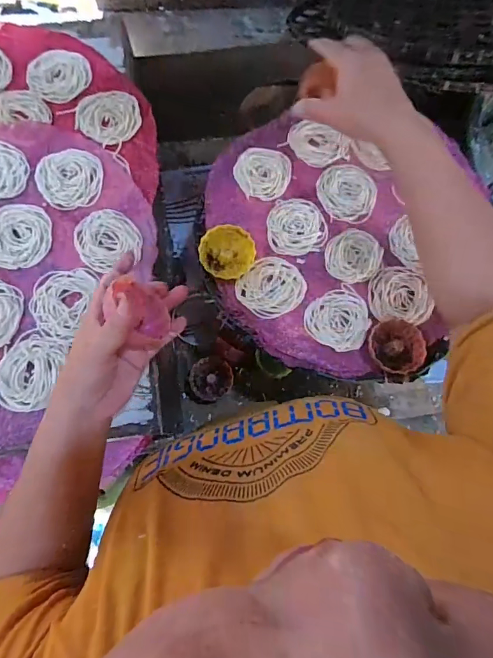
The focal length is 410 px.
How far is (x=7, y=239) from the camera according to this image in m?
0.439

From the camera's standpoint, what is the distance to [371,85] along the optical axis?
37.7 centimetres

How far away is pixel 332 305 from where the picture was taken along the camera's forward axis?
0.472 m

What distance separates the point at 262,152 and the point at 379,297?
227 mm

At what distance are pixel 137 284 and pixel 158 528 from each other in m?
0.198

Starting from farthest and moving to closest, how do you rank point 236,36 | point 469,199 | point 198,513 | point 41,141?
point 236,36 → point 41,141 → point 469,199 → point 198,513

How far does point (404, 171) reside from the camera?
0.377 meters

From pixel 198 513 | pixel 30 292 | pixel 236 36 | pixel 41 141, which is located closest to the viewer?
pixel 198 513

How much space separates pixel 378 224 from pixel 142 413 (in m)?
0.352

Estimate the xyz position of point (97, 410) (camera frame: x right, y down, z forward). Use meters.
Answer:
(-0.120, 0.066, 0.333)

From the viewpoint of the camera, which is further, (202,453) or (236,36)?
(236,36)

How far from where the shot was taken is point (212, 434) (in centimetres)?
38.3

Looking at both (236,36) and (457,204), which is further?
(236,36)

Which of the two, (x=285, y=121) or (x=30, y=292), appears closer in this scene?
(x=30, y=292)

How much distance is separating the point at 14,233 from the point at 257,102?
465 millimetres

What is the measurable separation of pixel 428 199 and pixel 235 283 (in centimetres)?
21.5

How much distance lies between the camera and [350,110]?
38.9 cm

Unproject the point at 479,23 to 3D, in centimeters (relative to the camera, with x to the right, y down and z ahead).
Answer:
(34.2, -44.9, 61.0)

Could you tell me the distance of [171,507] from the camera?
306 mm

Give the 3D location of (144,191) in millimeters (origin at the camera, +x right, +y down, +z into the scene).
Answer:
(-116, -156, 472)

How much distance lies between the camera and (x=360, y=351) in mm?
462

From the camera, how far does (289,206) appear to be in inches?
19.76
